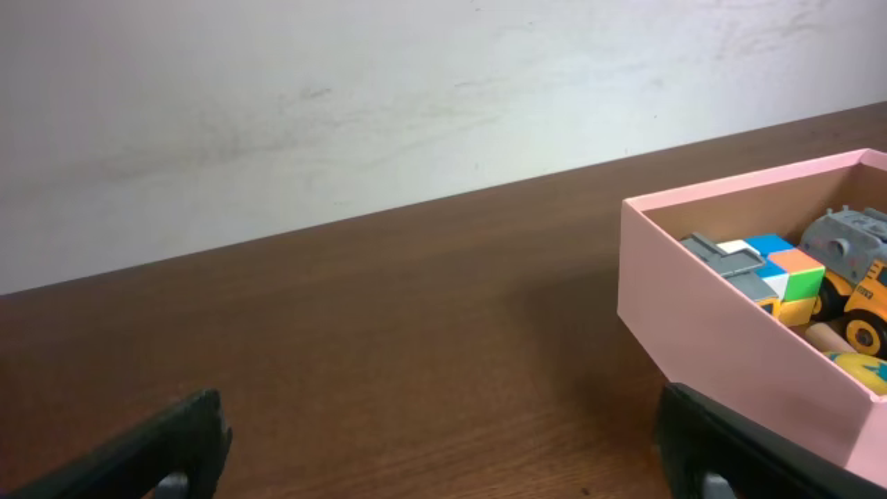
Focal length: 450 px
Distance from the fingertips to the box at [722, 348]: 20.5 cm.
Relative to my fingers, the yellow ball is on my right.
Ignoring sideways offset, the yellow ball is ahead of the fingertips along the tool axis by 10.4 cm.
